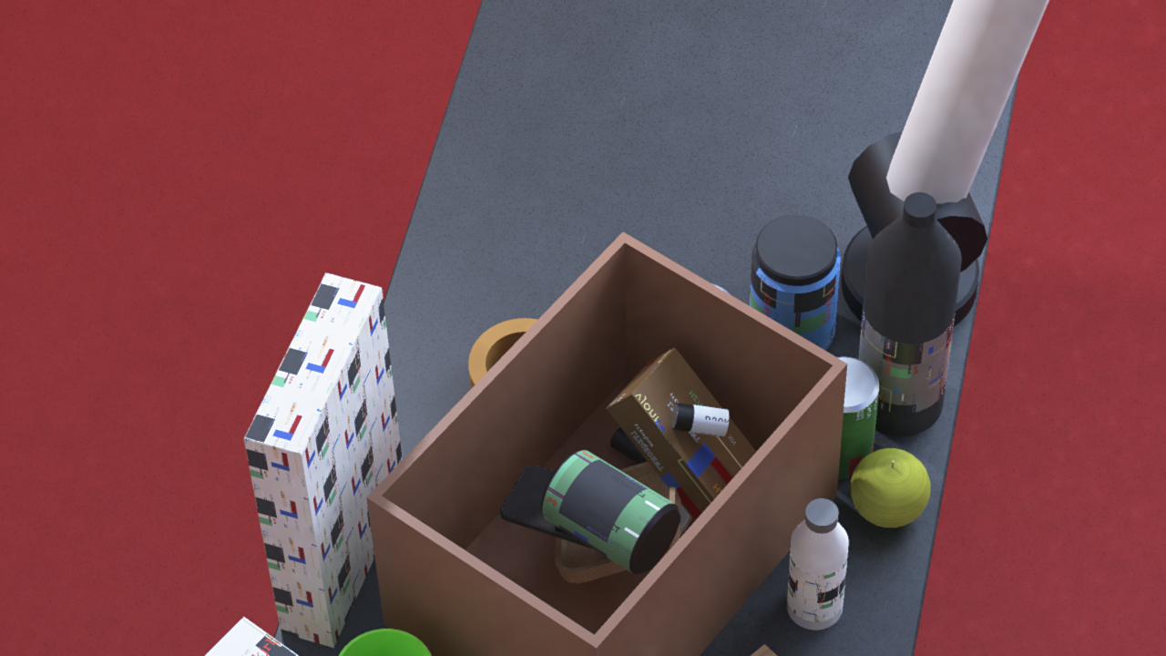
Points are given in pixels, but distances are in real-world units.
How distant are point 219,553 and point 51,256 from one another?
57.4cm

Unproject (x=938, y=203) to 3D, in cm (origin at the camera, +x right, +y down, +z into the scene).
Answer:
(34.7, -12.1, 297.2)

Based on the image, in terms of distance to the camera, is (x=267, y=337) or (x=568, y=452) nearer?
(x=568, y=452)

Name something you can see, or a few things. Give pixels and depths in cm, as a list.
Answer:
- jar [797,277]: 297.3 cm
- can [609,511]: 275.6 cm

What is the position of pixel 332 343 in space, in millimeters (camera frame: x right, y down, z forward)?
(-223, 14, 2704)

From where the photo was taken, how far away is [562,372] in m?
2.933

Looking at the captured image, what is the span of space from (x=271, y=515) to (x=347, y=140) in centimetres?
177.7

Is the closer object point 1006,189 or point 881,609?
point 881,609

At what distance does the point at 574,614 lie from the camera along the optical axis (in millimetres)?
2908

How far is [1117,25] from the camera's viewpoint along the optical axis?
455.9 centimetres

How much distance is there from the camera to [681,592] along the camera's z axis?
9.015 feet

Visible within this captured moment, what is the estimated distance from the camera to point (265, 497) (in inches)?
106.84

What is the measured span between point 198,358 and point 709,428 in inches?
59.38

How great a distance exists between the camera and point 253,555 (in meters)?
4.028

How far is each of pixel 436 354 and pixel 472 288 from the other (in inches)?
3.60

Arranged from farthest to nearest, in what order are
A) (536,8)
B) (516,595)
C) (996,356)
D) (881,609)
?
(996,356) → (536,8) → (881,609) → (516,595)

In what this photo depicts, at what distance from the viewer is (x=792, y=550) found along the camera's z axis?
9.256ft

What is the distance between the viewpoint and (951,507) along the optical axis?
4.050 m
